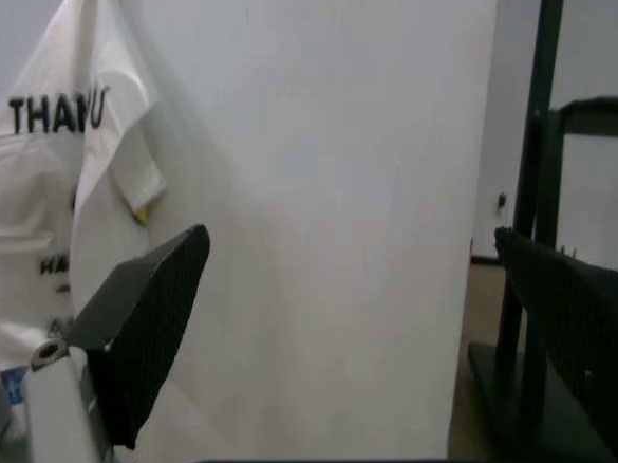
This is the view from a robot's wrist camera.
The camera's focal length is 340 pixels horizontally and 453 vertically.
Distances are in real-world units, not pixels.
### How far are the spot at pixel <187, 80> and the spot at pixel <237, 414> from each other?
34.0 centimeters

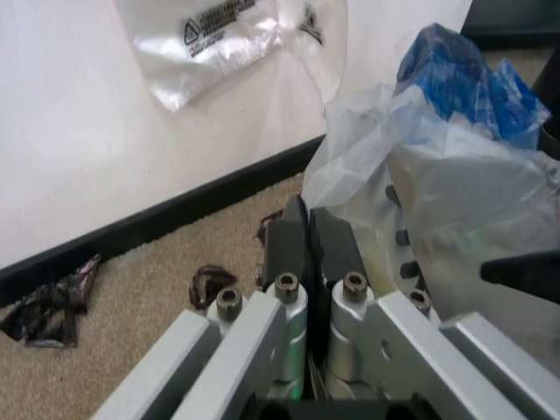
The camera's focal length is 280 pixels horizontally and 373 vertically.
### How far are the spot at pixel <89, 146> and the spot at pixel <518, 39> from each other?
109.2 centimeters

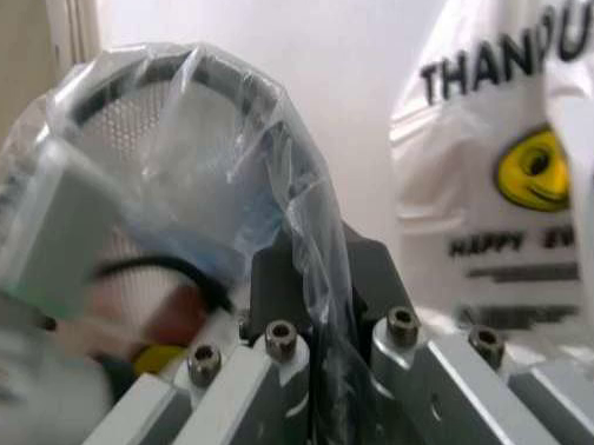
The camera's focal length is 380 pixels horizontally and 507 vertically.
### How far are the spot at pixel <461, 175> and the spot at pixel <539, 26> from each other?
12.0 centimeters

